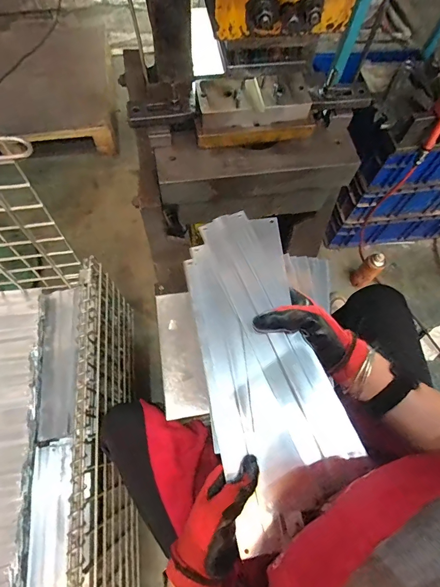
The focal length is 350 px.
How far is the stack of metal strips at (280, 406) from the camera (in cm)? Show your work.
Opposite edges: (215, 220), (284, 546)
Physical size ~ 38.3 cm
Size in pixels = sqrt((284 - 215)**2 + (546 - 220)**2) = 333 px
Depth = focal length * physical size / size in pixels = 350 * 38.3 / 333 = 40.3 cm
